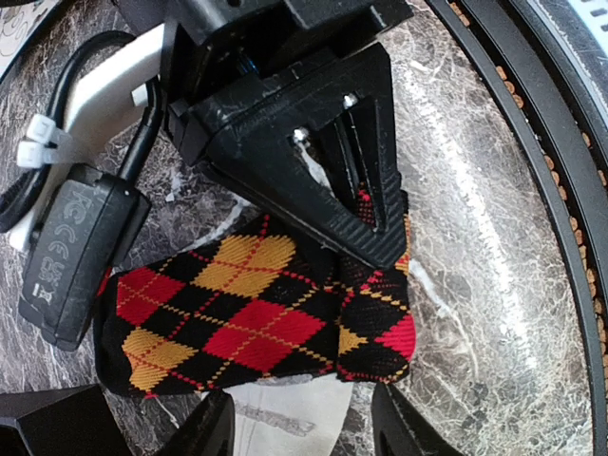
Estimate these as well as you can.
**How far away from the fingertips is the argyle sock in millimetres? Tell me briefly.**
Approximately 63 mm.

